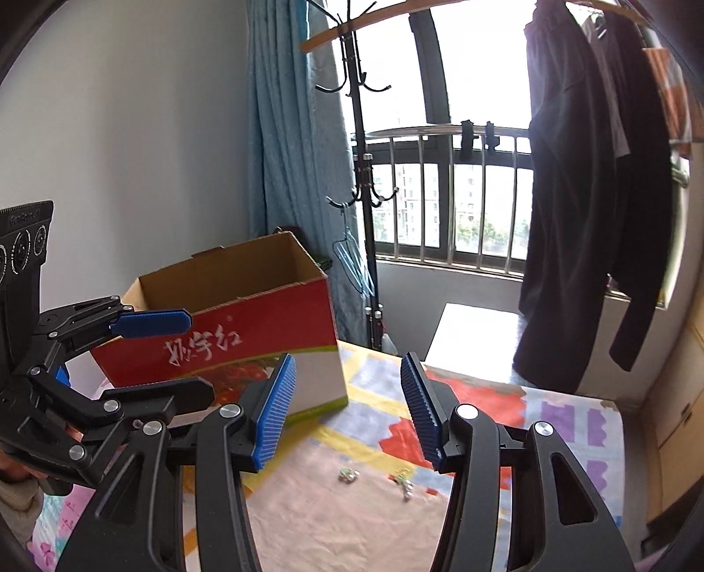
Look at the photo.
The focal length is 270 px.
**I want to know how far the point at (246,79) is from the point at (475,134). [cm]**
Approximately 117.7 cm

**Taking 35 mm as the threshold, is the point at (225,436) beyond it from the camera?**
Yes

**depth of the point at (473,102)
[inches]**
Approximately 31.0 in

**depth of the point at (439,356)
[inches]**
Approximately 30.2 in

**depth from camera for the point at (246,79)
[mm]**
Approximately 1028 mm

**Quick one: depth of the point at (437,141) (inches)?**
Approximately 36.1 in

